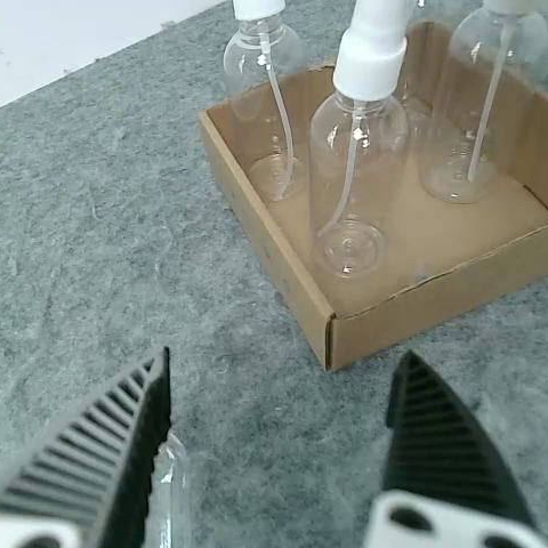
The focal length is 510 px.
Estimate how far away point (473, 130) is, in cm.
29.1
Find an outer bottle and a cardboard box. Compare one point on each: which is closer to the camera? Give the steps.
Outer bottle: at (456, 174), depth ≈ 31.1 cm
Cardboard box: at (493, 259), depth ≈ 23.8 cm
Comparison: 23.8 < 31.1
Closer: cardboard box
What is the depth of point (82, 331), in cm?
30.5
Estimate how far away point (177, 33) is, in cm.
44.8
